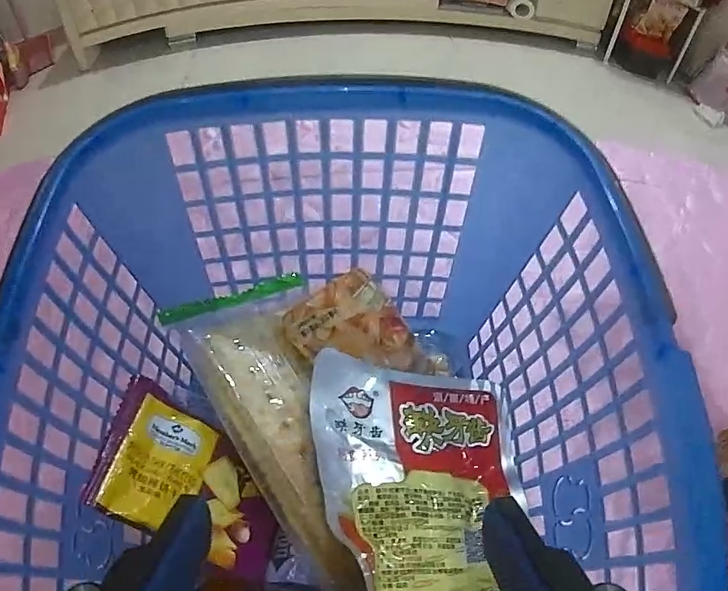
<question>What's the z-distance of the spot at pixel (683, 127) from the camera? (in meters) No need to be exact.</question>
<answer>roughly 1.21 meters</answer>
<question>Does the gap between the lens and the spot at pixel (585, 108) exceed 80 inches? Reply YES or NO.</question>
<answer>NO</answer>
